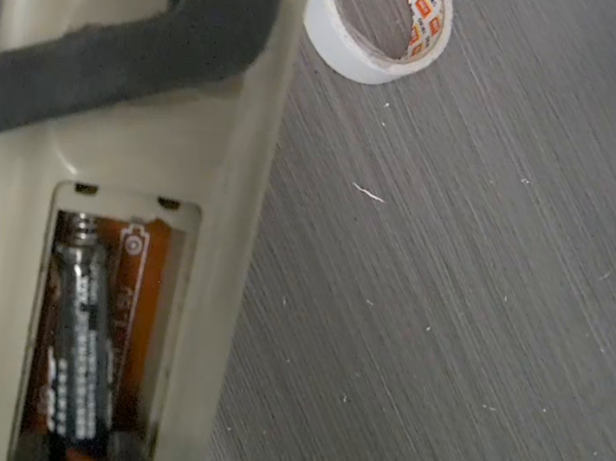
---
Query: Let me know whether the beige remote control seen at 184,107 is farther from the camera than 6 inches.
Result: No.
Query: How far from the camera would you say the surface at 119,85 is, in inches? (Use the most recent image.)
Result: 3.0 inches.
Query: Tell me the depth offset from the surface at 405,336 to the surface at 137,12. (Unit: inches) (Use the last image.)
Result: -13.1 inches.
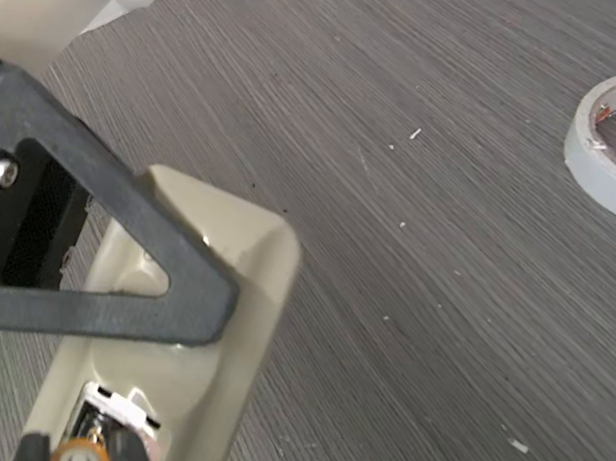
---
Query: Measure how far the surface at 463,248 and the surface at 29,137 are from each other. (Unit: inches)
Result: 11.7 inches.
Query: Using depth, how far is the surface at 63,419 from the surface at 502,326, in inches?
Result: 10.5 inches.
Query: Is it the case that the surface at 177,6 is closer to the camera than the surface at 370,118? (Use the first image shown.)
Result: Yes.
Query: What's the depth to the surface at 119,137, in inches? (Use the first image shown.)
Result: 3.4 inches.
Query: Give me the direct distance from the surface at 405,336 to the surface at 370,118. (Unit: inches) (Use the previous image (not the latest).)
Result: 4.9 inches.
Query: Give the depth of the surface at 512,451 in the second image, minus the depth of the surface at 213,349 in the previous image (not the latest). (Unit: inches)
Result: 9.2 inches.
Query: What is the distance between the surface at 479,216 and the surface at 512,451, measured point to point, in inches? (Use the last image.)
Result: 4.7 inches.
